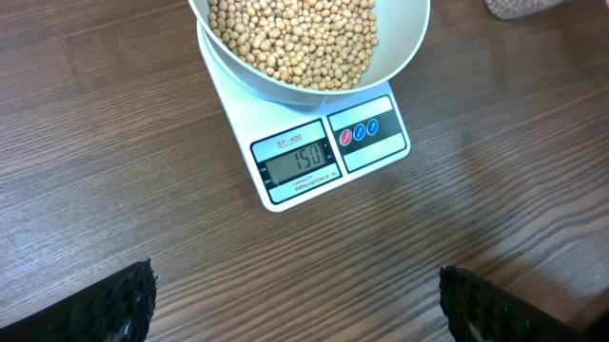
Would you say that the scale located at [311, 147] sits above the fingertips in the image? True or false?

true

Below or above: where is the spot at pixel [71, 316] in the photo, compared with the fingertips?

below

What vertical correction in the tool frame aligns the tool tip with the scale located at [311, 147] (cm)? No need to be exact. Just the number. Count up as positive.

-3

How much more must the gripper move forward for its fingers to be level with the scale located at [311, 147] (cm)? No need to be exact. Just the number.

18

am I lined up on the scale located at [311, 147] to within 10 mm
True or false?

false

